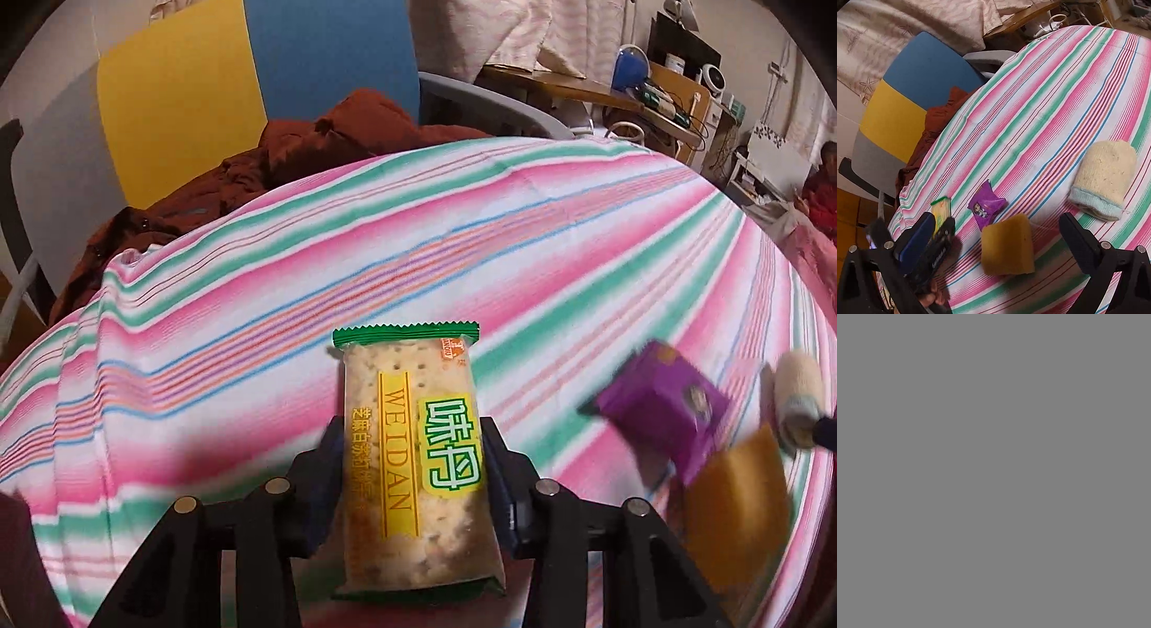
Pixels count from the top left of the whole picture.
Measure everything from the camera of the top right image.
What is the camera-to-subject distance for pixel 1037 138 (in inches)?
7.99

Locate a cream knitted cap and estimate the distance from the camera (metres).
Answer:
(1104,179), 0.096 metres

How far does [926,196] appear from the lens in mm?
327

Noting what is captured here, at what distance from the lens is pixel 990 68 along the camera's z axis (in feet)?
2.827

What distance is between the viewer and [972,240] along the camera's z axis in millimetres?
200

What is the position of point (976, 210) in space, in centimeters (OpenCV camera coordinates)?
(-2.2, 6.7, 17.9)

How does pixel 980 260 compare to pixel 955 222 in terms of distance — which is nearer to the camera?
pixel 980 260

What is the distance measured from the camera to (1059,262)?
0.116 m

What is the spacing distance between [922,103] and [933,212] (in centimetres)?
70.5

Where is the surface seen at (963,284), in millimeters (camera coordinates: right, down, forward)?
(-51, 201, 168)

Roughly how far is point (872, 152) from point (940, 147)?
0.793 metres

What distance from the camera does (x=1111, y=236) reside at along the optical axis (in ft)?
0.312

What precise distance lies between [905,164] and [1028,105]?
936 millimetres

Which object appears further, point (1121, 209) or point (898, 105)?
point (898, 105)

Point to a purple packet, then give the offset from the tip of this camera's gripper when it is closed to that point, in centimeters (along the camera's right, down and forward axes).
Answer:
(986, 205), offset (-1.3, 1.2, 5.0)

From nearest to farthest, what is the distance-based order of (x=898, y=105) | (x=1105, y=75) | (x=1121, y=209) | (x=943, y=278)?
1. (x=1121, y=209)
2. (x=1105, y=75)
3. (x=943, y=278)
4. (x=898, y=105)

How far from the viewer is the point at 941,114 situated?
39.5 centimetres

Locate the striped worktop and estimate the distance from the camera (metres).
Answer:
(1058, 101), 0.206 metres

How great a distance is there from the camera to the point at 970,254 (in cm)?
18.9

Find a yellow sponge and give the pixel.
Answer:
(1008,249)

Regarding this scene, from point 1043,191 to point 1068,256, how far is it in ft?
0.271
